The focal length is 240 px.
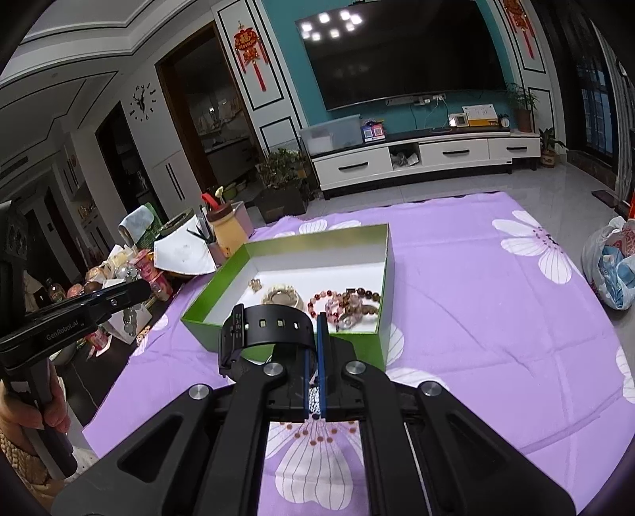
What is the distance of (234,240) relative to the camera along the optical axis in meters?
0.524

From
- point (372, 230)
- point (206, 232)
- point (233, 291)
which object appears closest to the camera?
point (372, 230)

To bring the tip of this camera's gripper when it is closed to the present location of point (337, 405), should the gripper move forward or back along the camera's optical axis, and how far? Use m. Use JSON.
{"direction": "back", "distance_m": 0.062}

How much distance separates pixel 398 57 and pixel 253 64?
1253mm

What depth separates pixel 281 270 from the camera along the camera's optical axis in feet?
1.546

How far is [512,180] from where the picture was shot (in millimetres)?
1380

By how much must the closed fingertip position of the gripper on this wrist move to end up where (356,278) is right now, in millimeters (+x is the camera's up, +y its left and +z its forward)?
(4, -67, 258)

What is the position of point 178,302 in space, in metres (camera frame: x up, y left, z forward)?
(-0.103, 0.315, 0.499)

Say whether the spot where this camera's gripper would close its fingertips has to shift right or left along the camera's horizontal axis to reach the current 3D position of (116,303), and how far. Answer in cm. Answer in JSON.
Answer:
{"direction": "left", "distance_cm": 15.0}

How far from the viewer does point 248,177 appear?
3754mm

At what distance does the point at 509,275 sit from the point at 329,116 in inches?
80.65

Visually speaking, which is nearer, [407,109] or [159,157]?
[407,109]

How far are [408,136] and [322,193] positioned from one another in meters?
0.892

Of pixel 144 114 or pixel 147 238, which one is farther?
pixel 144 114

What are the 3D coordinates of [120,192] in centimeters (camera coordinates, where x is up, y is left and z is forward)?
(101.5, 301.7, 281.2)

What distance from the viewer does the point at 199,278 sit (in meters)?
0.560

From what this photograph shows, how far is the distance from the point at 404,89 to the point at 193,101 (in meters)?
3.541

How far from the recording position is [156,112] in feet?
6.570

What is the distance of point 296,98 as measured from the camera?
180.6 cm

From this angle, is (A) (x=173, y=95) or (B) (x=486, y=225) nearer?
(B) (x=486, y=225)

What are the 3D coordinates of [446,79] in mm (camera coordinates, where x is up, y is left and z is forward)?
(1466, -1088, 1377)

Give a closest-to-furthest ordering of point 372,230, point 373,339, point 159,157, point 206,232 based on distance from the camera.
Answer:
point 373,339
point 372,230
point 206,232
point 159,157

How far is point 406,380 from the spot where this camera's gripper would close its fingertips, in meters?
0.162

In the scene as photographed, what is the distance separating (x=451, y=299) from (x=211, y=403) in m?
0.312

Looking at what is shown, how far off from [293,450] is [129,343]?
460mm

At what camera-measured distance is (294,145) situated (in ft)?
6.792

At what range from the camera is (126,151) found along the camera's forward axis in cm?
296.7
